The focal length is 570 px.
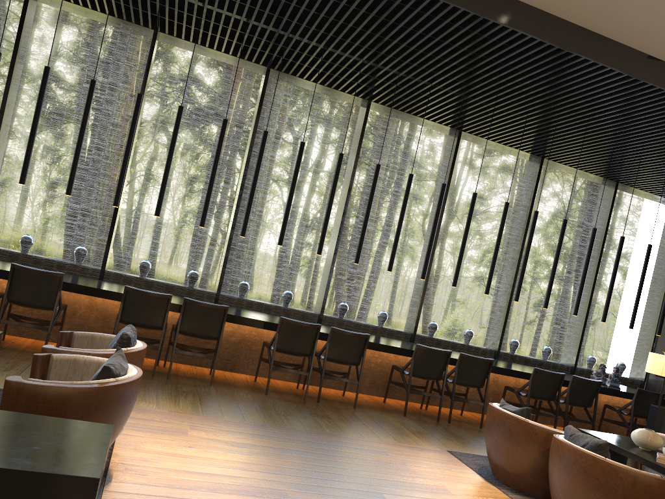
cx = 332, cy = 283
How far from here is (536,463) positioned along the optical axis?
445cm

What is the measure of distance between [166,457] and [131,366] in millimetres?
743

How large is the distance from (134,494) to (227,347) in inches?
147

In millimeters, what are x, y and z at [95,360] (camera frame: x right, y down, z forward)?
(-1379, 447, 3350)

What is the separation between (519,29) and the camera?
17.3 feet

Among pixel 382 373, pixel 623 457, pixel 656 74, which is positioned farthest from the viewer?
pixel 382 373

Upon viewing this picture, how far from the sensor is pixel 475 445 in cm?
586

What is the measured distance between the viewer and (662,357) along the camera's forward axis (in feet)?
18.9

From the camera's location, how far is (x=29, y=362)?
516cm

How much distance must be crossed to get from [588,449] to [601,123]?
15.7 feet

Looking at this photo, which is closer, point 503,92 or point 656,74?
point 656,74

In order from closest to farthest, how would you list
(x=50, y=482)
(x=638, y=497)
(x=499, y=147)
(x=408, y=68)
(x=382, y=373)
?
(x=50, y=482), (x=638, y=497), (x=408, y=68), (x=382, y=373), (x=499, y=147)

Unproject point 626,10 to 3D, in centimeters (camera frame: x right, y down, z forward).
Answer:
(257, -238, 502)

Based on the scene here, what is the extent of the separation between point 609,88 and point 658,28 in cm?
97

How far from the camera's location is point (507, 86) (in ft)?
22.1

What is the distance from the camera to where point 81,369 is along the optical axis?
131 inches

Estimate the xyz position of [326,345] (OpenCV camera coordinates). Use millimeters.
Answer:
(-60, 679, 6260)

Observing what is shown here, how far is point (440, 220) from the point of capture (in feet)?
28.5

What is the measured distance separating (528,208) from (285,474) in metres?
6.81

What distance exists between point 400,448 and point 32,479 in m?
3.70

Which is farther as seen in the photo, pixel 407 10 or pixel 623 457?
pixel 407 10

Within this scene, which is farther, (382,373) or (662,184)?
(662,184)

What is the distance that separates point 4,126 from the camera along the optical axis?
23.3 feet
